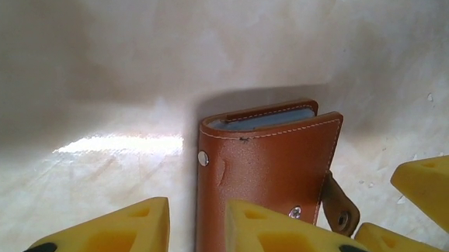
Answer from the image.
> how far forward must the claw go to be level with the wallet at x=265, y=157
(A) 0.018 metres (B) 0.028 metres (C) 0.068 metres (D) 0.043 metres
D
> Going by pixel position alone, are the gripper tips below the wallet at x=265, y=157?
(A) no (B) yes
B
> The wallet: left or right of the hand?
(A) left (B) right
B
